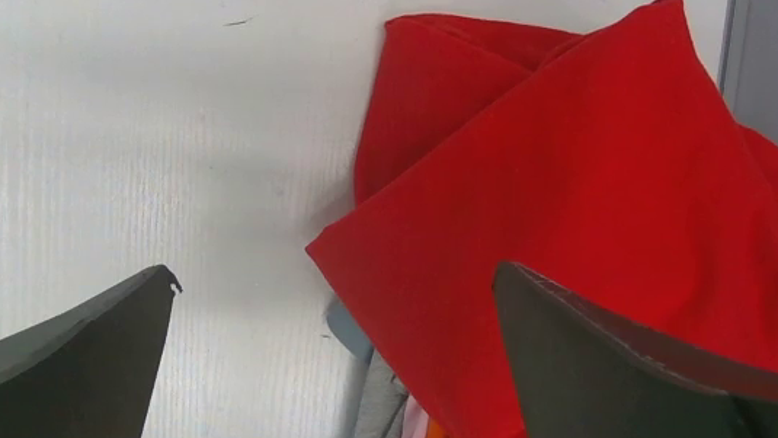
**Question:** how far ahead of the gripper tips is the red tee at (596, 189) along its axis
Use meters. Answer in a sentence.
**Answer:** That'd be 0.063 metres.

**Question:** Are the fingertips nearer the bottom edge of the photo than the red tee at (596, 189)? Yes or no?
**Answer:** Yes.

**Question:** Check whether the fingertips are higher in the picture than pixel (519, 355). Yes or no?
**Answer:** Yes.

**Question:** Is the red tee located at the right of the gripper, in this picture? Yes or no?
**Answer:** yes

